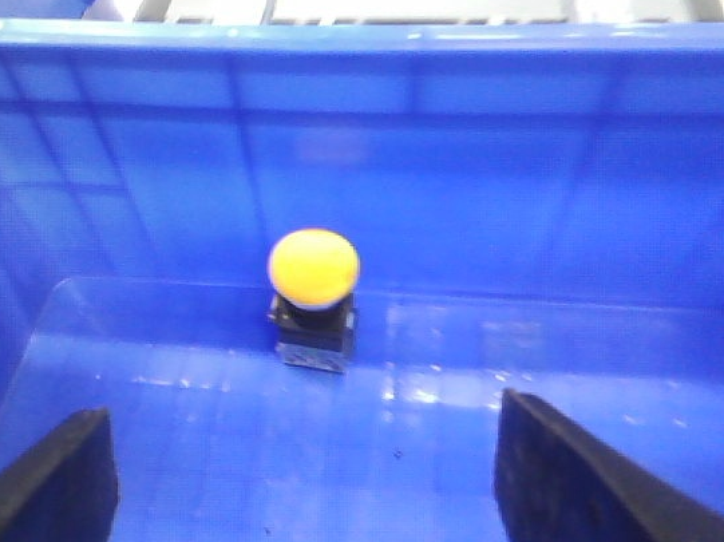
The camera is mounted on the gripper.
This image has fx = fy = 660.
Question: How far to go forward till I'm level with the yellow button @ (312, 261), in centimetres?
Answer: 16.9 centimetres forward.

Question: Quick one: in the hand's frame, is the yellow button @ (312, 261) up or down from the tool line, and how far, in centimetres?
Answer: 2.6 centimetres down.

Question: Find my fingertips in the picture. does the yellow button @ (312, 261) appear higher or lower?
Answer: Higher.

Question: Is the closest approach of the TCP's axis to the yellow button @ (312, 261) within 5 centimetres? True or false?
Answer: True

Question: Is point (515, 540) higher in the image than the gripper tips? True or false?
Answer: False.

